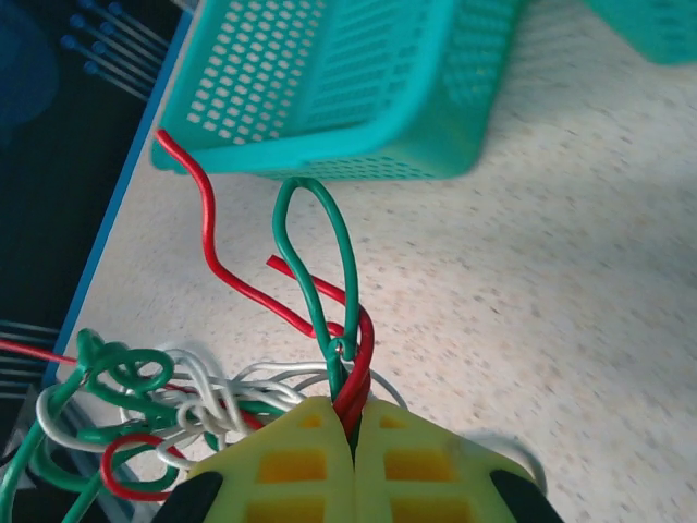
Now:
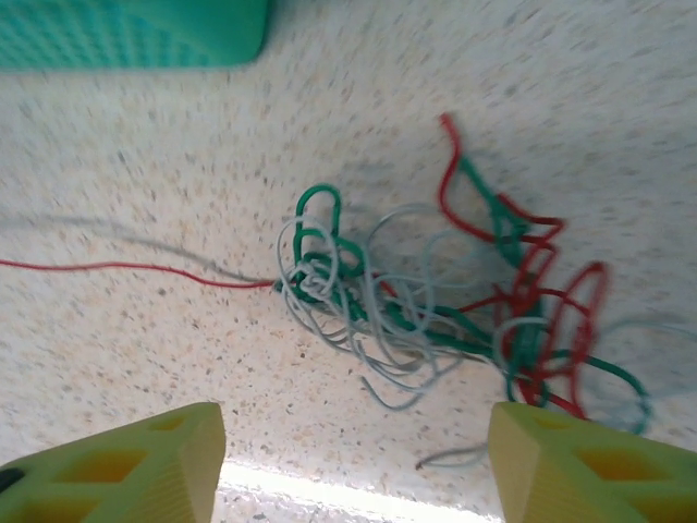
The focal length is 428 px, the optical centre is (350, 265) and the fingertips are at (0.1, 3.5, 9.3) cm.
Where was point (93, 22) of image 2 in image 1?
[355, 153]
